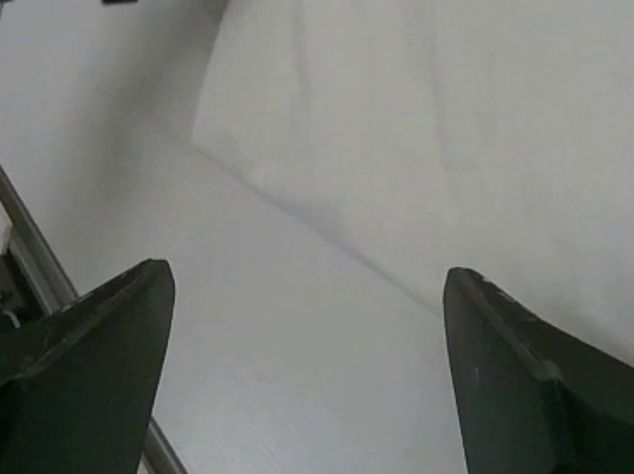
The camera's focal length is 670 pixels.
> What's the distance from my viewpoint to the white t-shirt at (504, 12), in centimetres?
24.2 centimetres from the camera.
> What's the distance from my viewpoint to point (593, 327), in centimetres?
21.8 centimetres from the camera.
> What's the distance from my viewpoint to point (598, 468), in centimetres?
6.6 centimetres from the camera.
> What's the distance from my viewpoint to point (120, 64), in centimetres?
47.6 centimetres from the camera.
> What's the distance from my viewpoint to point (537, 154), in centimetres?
23.2 centimetres from the camera.
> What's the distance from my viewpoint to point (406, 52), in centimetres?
27.7 centimetres from the camera.
